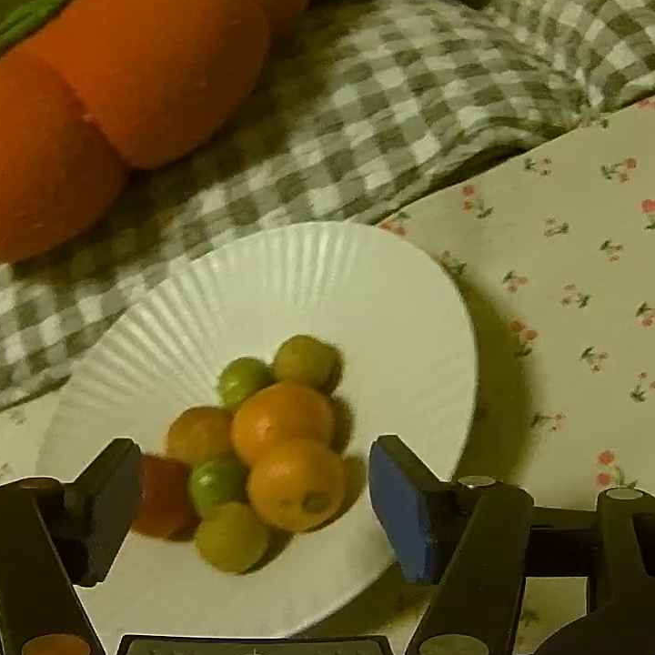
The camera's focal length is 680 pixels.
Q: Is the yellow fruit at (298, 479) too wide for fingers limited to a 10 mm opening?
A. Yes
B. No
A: A.
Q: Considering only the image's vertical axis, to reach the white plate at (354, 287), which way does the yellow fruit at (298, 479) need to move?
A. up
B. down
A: A.
